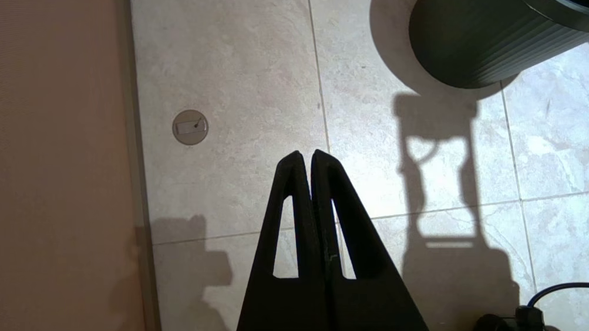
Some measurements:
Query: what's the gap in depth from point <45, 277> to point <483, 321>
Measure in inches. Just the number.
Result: 10.4
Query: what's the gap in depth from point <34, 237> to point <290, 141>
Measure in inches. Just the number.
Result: 12.6
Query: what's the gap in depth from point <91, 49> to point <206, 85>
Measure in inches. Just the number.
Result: 6.5
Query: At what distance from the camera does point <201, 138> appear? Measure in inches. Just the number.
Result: 24.3
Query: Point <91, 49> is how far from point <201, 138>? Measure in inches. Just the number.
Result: 8.2
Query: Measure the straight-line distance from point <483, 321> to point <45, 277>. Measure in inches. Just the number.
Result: 23.1
